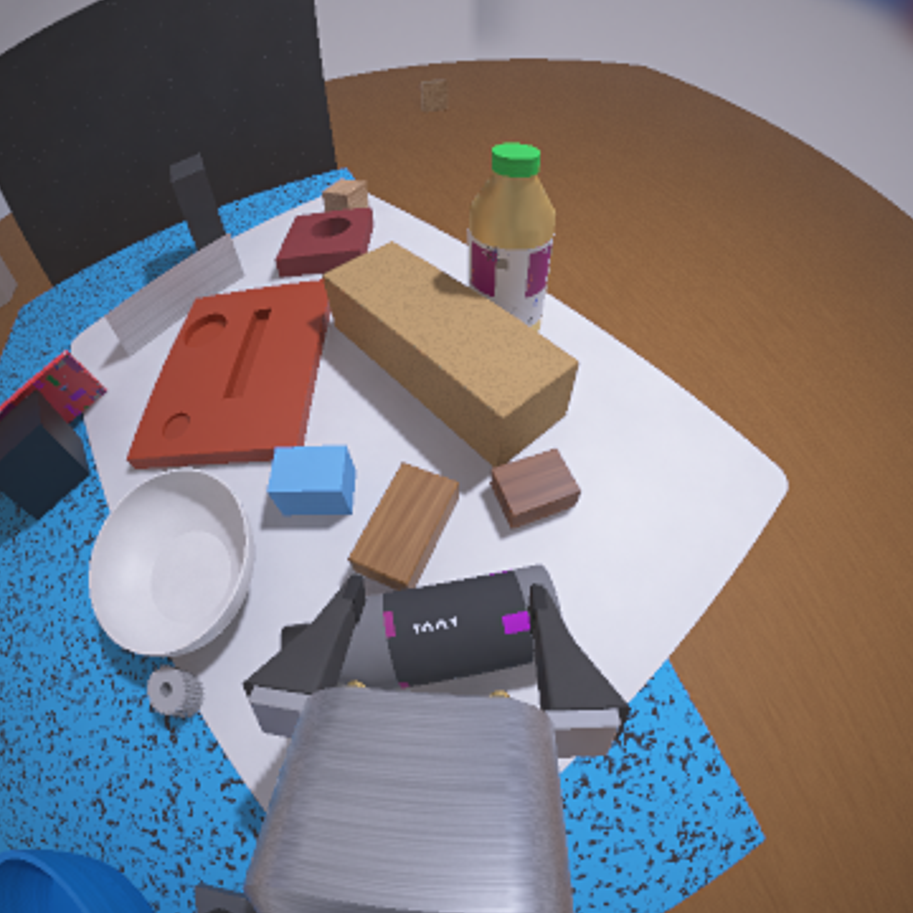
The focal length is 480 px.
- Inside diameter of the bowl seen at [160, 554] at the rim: 11 cm
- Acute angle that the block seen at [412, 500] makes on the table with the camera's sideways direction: 66 degrees
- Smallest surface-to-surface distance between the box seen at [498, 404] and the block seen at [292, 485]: 7 cm
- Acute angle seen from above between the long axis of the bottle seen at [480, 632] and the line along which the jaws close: 14 degrees
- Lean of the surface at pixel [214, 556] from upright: 89 degrees
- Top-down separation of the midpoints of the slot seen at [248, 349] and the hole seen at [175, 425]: 8 cm
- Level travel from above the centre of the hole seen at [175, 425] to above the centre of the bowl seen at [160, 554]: 12 cm
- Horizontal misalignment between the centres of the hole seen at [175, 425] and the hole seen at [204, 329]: 11 cm
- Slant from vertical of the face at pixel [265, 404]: 90 degrees
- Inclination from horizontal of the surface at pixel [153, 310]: 90 degrees
